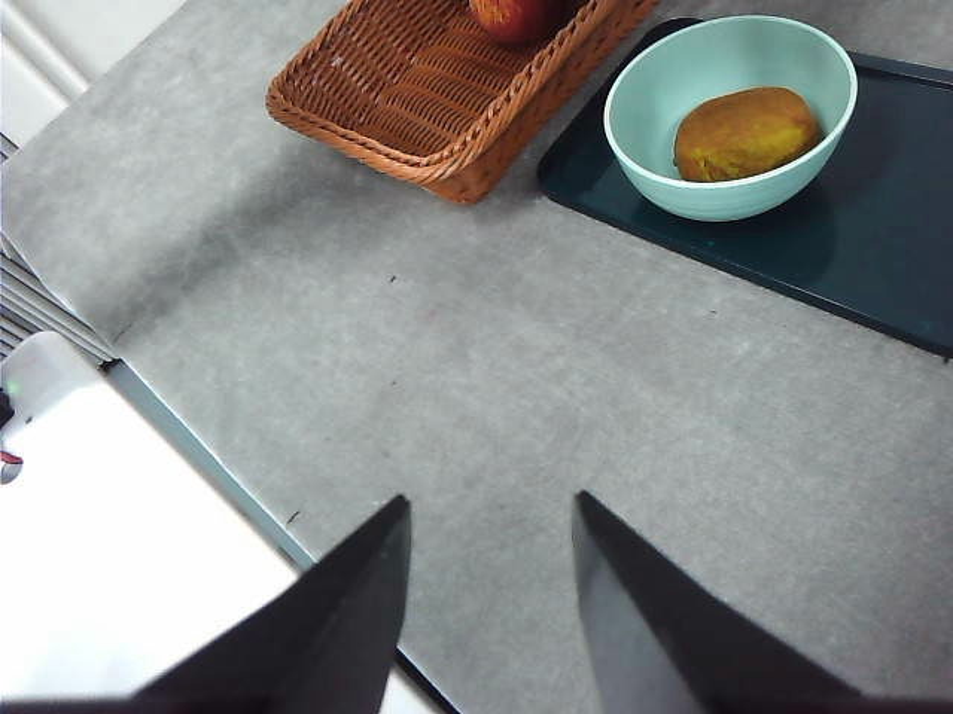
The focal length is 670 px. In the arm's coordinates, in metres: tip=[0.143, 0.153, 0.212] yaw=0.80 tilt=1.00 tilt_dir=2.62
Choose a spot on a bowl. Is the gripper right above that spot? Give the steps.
Bowl: at (716, 58)
Going straight down, the gripper lands at: (653, 676)
Offset right in the image ≈ 0.082 m
Offset up in the image ≈ 0.305 m
Image right, in the arm's axes = (cos(yaw), sin(yaw)) = (cos(0.80), sin(0.80)) = (0.697, 0.717)
Image up, in the arm's axes = (-sin(yaw), cos(yaw)) = (-0.717, 0.697)
Move = offset right · image right + offset up · image up = 0.082 · (0.697, 0.717) + 0.305 · (-0.717, 0.697) = (-0.162, 0.271) m
Goal = tip + move = (0.143, 0.153) + (-0.162, 0.271) = (-0.019, 0.424) m
Length of the move = √((-0.162)² + 0.271²) = 0.316 m
Lined up (within 0.02 m)? 0.316 ≥ 0.02, so no
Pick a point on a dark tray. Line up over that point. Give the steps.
Dark tray: at (858, 246)
Going straight down, the gripper lands at: (653, 676)
Offset right in the image ≈ 0.127 m
Offset up in the image ≈ 0.190 m
Image right, in the arm's axes = (cos(yaw), sin(yaw)) = (cos(0.80), sin(0.80)) = (0.697, 0.717)
Image up, in the arm's axes = (-sin(yaw), cos(yaw)) = (-0.717, 0.697)
Move = offset right · image right + offset up · image up = 0.127 · (0.697, 0.717) + 0.190 · (-0.717, 0.697) = (-0.048, 0.223) m
Goal = tip + move = (0.143, 0.153) + (-0.048, 0.223) = (0.095, 0.376) m
Length of the move = √((-0.048)² + 0.223²) = 0.228 m
Already lined up (within 0.02 m)? 0.228 ≥ 0.02, so no
